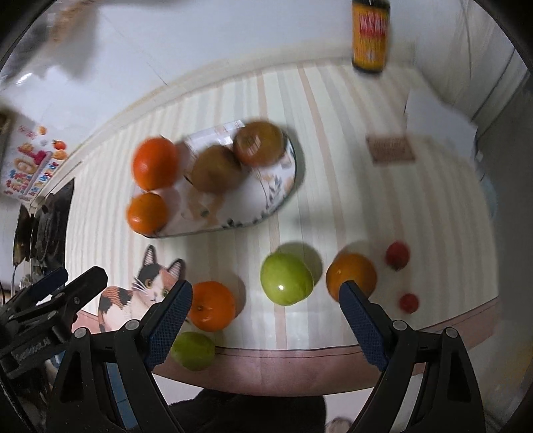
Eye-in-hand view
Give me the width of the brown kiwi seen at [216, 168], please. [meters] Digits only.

0.064

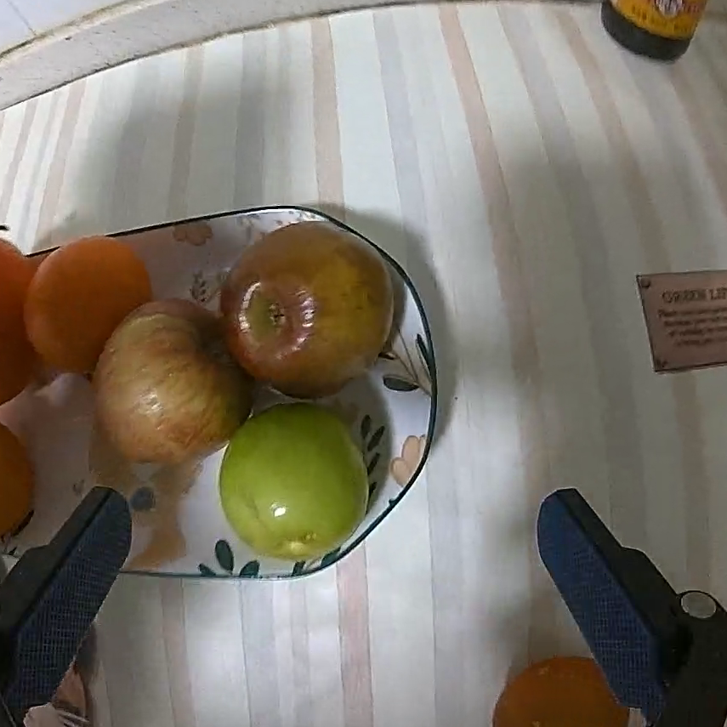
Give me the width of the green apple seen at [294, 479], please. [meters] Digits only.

0.051

